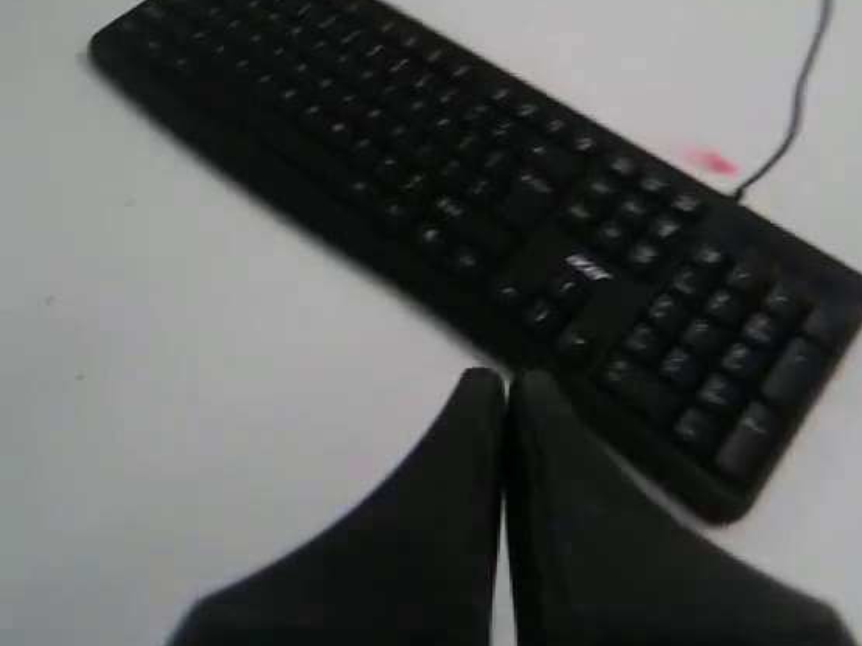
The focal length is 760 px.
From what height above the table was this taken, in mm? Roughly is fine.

335 millimeters.

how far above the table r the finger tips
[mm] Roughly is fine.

216 millimeters.

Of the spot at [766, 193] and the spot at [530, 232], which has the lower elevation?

The spot at [766, 193].

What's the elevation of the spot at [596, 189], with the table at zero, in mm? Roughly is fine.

24 millimeters.

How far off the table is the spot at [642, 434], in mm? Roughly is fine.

18 millimeters.

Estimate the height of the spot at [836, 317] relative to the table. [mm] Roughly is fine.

25 millimeters.

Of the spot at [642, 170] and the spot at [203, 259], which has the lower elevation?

The spot at [203, 259].

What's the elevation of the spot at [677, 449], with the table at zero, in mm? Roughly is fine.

20 millimeters.

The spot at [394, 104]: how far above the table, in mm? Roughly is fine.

23 millimeters.

